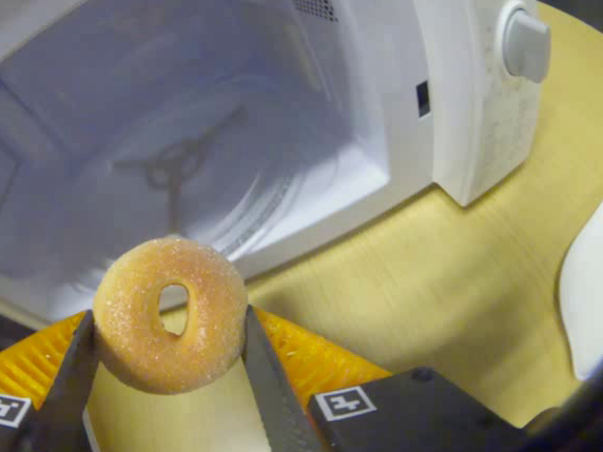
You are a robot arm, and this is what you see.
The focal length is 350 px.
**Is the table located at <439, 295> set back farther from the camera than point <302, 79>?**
no

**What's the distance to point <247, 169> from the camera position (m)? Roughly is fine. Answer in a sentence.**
Point <247, 169> lies at roughly 0.25 metres from the camera.

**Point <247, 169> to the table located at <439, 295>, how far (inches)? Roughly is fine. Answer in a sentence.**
The actual distance between point <247, 169> and the table located at <439, 295> is close to 7 inches.

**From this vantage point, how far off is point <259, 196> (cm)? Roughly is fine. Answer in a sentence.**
From where the picture was taken, point <259, 196> is about 23 centimetres away.

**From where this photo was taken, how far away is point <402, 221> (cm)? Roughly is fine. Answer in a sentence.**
From where the picture was taken, point <402, 221> is about 25 centimetres away.

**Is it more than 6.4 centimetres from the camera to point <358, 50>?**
yes

